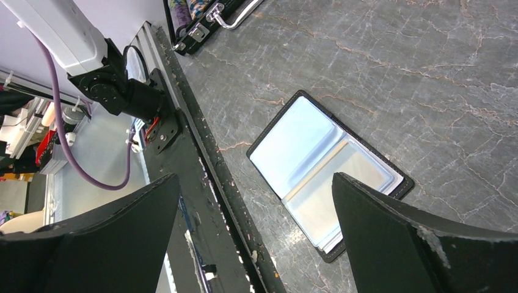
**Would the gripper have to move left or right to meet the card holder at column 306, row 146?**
right

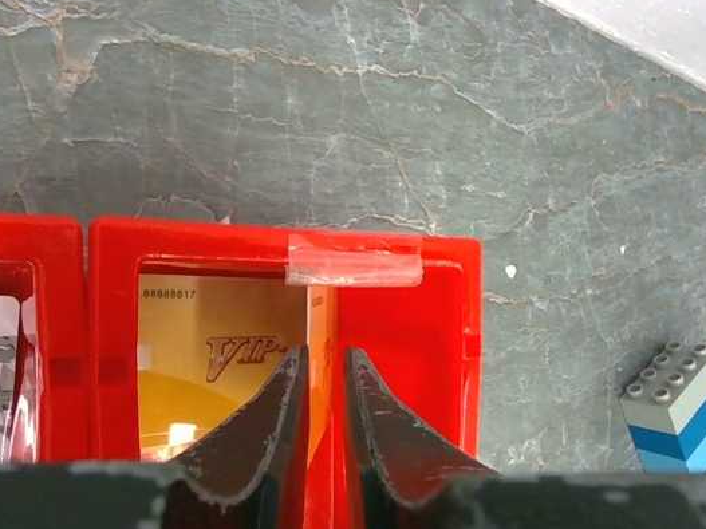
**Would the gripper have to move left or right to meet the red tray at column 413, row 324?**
right

